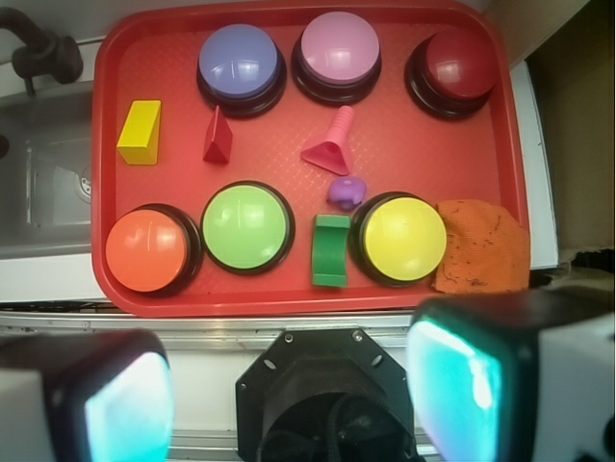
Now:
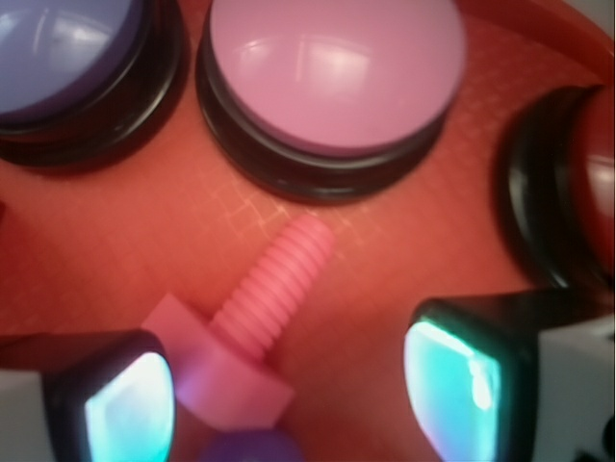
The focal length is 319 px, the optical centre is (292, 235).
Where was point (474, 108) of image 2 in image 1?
[392, 58]
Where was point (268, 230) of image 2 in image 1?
[327, 119]
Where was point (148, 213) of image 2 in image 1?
[284, 123]
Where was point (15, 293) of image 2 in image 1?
[241, 162]
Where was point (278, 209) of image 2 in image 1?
[329, 111]
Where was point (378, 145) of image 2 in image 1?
[358, 76]
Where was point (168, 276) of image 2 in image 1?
[297, 142]
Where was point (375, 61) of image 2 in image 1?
[351, 52]
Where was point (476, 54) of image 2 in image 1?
[389, 37]
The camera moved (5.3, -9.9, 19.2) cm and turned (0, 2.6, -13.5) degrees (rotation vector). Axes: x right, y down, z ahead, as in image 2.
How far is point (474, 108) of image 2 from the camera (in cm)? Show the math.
Same point in image 1: (392, 58)
Lens distortion: too large to triangulate
Depth by eye ≈ 11.8 cm
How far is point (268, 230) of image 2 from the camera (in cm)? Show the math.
Same point in image 1: (327, 119)
Lens distortion: small
Corrected for the turn = (327, 119) rotated by (0, -2.6, 13.5) degrees = (338, 129)
Disparity in y = 129 - 230 = -101 px
Pixels from centre = 129 - 235 = -106 px
Depth = (focal length * move down - pixels from centre * move ahead) / disparity = (319 * (-9.9) - (-106) * 19.2) / (-101) = (-3158.1 - (-2035.2)) / (-101) = -1122.9 / (-101) = 11.1 cm
